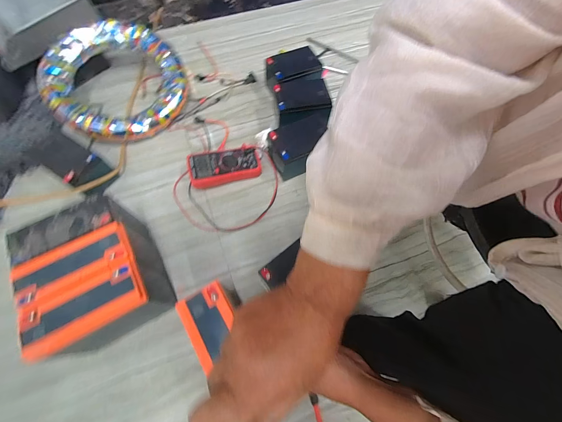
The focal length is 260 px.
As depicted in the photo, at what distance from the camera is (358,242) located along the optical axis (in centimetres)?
19.5

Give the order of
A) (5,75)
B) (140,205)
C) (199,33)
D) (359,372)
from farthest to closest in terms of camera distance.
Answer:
(199,33), (5,75), (140,205), (359,372)

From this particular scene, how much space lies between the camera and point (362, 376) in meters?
0.34

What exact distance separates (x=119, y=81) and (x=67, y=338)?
2.786ft

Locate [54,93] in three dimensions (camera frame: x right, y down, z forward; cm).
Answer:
(-63.2, -32.6, 71.2)

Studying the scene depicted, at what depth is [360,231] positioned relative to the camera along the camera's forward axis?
0.19 m

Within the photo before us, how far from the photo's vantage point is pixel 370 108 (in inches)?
7.47

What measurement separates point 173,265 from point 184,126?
427 mm

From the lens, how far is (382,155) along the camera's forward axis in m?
0.19

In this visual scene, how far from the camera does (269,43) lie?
0.98 m

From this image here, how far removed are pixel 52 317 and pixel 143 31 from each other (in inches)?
32.77

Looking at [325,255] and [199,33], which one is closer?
[325,255]

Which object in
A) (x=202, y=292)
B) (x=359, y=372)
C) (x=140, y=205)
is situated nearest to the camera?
(x=359, y=372)

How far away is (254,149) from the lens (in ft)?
2.34

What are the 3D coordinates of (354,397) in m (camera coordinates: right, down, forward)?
(0.095, 0.243, 0.333)

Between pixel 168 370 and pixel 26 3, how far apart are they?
130.0 centimetres

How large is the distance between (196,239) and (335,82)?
71.2 cm

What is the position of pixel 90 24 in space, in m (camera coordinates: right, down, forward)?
(-0.580, -0.567, 0.779)

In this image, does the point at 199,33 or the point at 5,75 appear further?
the point at 199,33

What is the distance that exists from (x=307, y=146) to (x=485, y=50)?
0.51m

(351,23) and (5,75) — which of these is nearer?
(5,75)

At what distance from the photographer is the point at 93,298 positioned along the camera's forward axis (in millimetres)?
425

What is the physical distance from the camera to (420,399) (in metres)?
0.28
